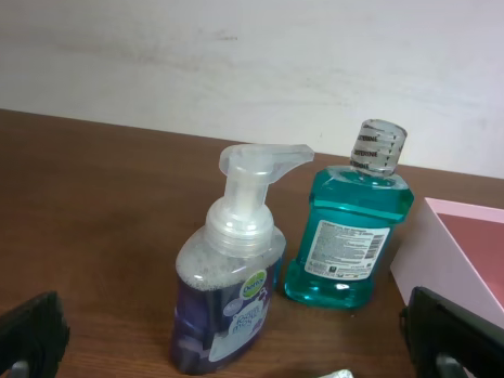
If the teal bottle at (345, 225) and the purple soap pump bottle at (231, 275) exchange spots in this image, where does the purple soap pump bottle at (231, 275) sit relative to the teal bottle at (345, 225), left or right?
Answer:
Right.
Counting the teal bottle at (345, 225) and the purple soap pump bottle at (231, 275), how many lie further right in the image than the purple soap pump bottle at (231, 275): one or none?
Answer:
One.
